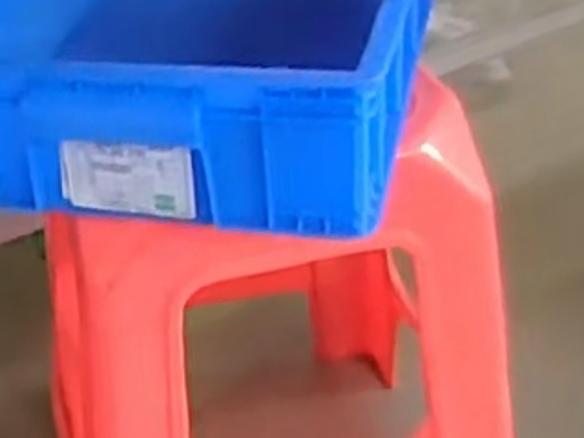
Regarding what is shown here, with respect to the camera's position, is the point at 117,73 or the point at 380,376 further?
the point at 380,376

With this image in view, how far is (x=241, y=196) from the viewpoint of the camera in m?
0.633

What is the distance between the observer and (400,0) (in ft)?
2.156

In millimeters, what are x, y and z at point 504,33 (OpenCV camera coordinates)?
(288, -253, 1556)

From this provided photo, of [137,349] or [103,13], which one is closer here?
[137,349]

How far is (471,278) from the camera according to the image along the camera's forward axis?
30.66 inches

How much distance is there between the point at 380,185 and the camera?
26.26 inches

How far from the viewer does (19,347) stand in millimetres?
1157

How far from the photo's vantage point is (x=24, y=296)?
1.159 m

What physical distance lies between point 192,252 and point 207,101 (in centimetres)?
12.7

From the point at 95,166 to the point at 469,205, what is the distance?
261 millimetres

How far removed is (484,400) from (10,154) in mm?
395

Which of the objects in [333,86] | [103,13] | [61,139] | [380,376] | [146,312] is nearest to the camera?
[333,86]

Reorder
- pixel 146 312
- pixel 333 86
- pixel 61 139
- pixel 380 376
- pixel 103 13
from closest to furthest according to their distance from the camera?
pixel 333 86 < pixel 61 139 < pixel 146 312 < pixel 103 13 < pixel 380 376

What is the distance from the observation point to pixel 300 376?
3.826 ft

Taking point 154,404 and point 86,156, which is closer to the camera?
point 86,156

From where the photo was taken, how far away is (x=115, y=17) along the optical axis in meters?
0.843

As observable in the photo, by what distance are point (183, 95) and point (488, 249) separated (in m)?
0.271

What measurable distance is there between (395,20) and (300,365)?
615mm

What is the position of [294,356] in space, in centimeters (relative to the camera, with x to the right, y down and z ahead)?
(0.2, 14.6, 119.8)

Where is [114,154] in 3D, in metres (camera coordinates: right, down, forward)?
(-0.103, -0.038, 0.641)

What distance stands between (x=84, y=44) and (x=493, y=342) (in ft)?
1.202

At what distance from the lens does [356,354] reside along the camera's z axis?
1.173m
